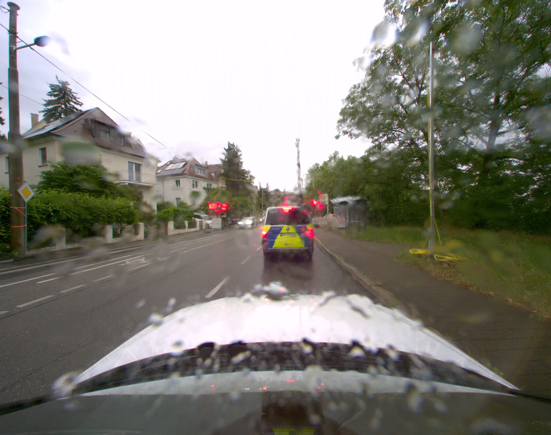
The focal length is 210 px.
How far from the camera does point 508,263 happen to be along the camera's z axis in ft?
13.3

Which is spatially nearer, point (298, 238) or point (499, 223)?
point (298, 238)

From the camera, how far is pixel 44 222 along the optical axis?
8.69 metres

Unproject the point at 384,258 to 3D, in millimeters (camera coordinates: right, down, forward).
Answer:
(3291, 1318, 6490)

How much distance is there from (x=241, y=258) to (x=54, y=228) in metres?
9.14

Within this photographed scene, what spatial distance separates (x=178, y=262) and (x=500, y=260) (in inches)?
339

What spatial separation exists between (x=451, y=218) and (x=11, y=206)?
20.1 m

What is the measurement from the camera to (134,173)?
2237 centimetres

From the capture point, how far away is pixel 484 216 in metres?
12.2

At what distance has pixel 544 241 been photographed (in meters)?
8.00

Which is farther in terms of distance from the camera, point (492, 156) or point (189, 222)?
point (189, 222)

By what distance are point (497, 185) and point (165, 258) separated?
630 inches

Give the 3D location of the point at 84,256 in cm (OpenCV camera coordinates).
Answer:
(-762, 157, 808)

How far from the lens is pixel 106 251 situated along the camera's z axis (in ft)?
30.2

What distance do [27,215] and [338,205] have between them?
741 inches

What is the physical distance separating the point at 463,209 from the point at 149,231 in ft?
78.4

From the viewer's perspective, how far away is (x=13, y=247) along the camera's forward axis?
306 inches

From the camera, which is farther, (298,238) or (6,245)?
(6,245)

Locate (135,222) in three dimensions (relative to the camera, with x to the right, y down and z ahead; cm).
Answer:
(-953, 40, 1370)

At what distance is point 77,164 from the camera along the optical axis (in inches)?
558

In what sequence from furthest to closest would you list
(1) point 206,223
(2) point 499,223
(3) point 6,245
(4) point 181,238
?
(1) point 206,223 → (4) point 181,238 → (2) point 499,223 → (3) point 6,245

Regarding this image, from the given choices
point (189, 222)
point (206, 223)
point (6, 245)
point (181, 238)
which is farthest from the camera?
point (206, 223)

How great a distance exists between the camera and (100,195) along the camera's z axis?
46.8 feet
